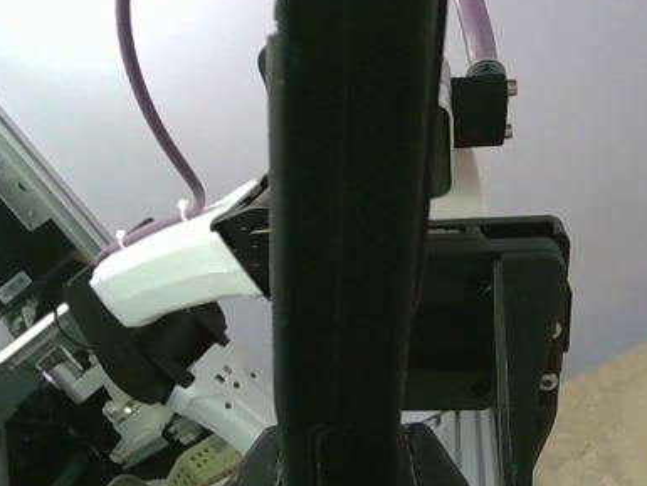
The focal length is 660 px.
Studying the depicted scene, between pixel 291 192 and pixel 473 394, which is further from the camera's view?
pixel 473 394

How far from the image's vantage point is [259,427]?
1.760ft

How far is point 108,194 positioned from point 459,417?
0.530 metres

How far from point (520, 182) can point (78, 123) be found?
0.531 meters

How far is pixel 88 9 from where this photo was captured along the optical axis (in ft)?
2.442

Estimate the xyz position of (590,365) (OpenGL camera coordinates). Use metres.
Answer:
(0.332, -0.152, -0.808)

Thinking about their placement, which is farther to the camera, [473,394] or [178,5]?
[178,5]

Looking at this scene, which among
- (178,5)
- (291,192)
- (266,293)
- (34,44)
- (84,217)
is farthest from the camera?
(84,217)

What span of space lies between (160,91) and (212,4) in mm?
121

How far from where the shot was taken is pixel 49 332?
3.064ft

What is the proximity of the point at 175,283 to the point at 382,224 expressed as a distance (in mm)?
407

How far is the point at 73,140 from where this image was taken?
2.687 feet

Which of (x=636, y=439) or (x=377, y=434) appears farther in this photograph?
(x=636, y=439)

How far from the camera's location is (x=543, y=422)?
212 millimetres

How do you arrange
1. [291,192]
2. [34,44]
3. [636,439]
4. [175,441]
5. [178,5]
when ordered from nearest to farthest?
1. [291,192]
2. [636,439]
3. [178,5]
4. [34,44]
5. [175,441]

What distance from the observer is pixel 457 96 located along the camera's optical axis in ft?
0.608

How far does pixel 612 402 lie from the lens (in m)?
0.689

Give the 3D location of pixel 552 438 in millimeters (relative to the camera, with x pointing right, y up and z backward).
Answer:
(248, -211, -707)

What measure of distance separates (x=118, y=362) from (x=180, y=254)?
155 mm

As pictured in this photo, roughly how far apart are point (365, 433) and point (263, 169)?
73.7cm

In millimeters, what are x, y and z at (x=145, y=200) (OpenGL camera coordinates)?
(-224, 53, -834)

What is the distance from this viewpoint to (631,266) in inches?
29.44

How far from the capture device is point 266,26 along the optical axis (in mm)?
715
